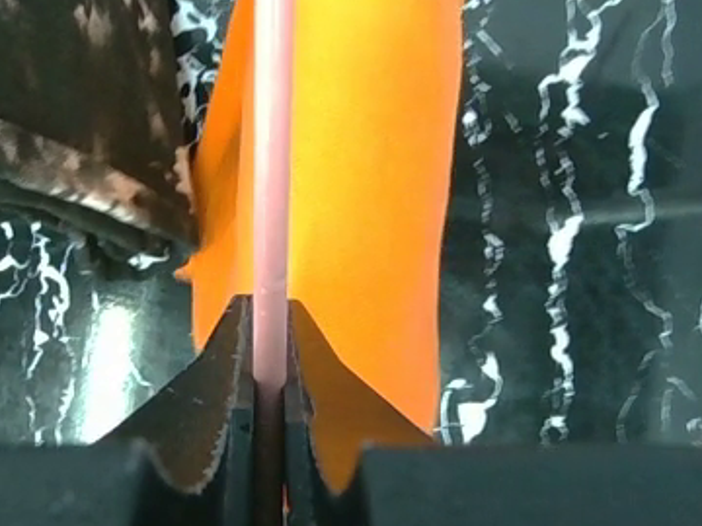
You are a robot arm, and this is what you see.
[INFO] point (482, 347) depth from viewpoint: 43 cm.
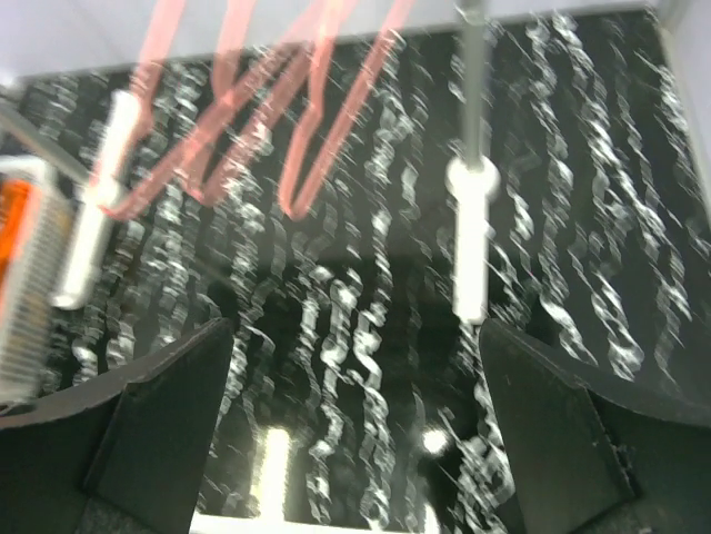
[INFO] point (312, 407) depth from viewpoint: 50 cm.
